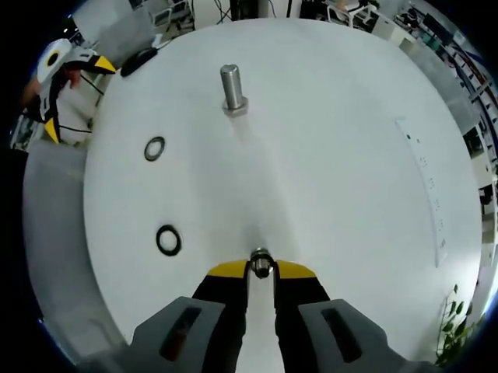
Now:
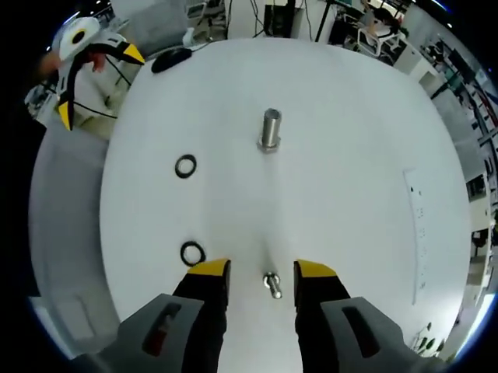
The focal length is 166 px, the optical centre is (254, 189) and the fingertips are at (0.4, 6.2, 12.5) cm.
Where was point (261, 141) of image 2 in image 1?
[226, 104]
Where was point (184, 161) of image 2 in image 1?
[152, 144]
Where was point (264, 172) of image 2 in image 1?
[236, 137]
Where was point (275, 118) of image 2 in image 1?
[232, 70]
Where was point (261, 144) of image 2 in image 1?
[227, 107]
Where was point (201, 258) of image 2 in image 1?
[178, 244]
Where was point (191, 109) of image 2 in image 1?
[159, 96]
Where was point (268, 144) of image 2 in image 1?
[234, 105]
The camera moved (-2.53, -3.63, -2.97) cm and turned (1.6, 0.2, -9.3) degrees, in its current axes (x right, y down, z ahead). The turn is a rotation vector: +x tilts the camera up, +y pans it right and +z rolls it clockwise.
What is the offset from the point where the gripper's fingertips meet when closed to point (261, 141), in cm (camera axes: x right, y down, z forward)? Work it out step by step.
Match in image 1: (226, 104)
Lens distortion: too large to triangulate
Estimated depth ≈ 21.7 cm
Right of the camera ≈ 0.8 cm
Down from the camera ≈ -6.6 cm
From the fingertips = (right, down, depth) - fingertips = (0.8, -6.6, 21.7) - (0.4, 6.2, 12.5) = (0.4, -12.8, 9.2) cm
Between the fingers? no
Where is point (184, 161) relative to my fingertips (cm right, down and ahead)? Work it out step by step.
Match in image 1: (152, 144)
Lens distortion: too large to triangulate
Estimated depth ≈ 21.5 cm
Right of the camera ≈ -10.0 cm
Down from the camera ≈ -4.0 cm
From the fingertips = (right, down, depth) - fingertips = (-10.0, -4.0, 21.5) - (0.4, 6.2, 12.5) = (-10.4, -10.2, 9.0) cm
Between the fingers? no
